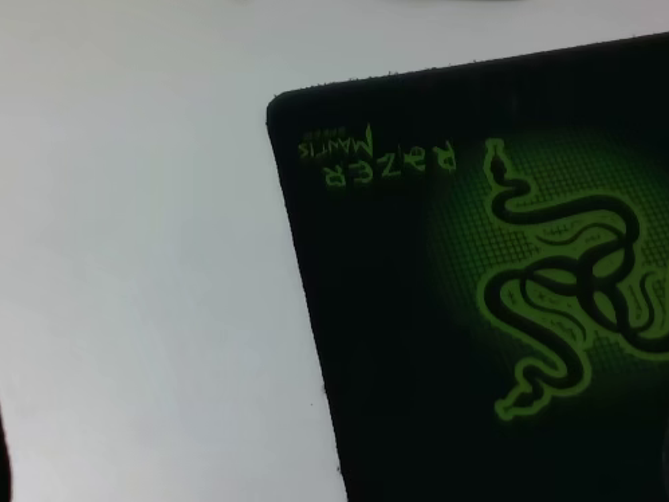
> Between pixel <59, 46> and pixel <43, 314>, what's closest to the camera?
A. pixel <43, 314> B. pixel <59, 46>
A
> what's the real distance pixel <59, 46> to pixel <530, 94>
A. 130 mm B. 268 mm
B
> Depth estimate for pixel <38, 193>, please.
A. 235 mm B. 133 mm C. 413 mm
C
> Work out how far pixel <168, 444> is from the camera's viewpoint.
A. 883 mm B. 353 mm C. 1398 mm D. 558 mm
B
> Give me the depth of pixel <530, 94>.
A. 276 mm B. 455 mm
B
